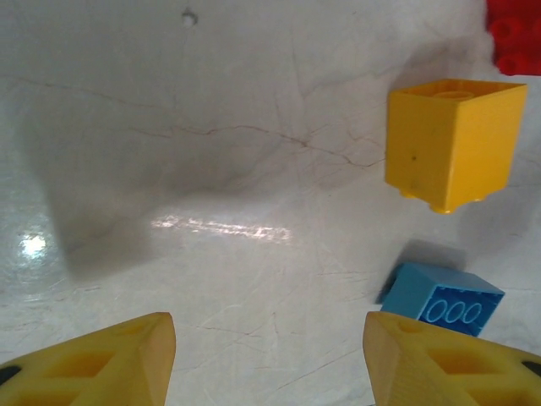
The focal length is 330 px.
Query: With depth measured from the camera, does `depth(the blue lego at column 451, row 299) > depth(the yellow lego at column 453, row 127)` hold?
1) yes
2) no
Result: 1) yes
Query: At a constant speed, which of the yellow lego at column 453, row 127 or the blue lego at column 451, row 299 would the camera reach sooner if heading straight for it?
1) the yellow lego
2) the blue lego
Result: 1) the yellow lego
